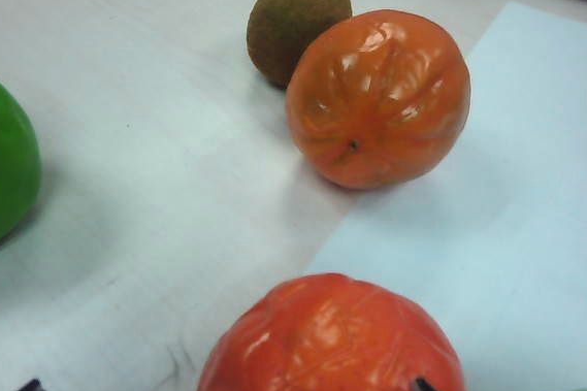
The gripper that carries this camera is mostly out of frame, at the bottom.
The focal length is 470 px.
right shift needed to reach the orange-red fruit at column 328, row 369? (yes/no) Yes
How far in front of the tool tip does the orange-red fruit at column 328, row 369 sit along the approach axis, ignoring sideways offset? 1.2 cm
